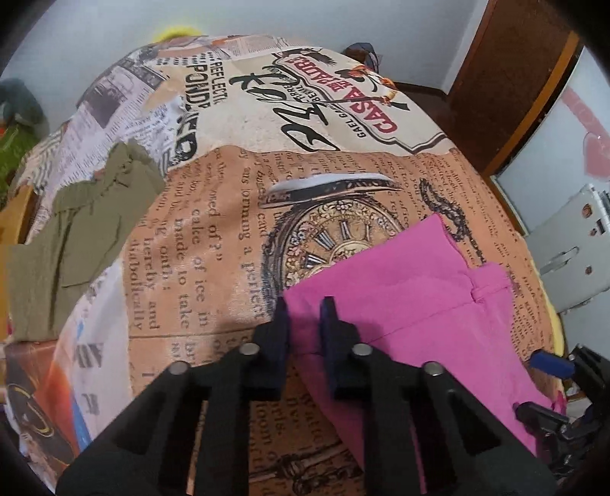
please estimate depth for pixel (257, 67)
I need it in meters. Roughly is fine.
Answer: Depth: 0.33 m.
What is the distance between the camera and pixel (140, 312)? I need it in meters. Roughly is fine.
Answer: I'd say 0.11 m.
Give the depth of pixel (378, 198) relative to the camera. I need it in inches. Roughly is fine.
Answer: That's 7 in.
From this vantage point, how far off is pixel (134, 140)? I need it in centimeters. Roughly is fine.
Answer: Around 24 cm.
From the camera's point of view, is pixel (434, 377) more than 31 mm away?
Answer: Yes
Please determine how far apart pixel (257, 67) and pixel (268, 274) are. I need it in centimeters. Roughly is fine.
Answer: Roughly 40 cm.
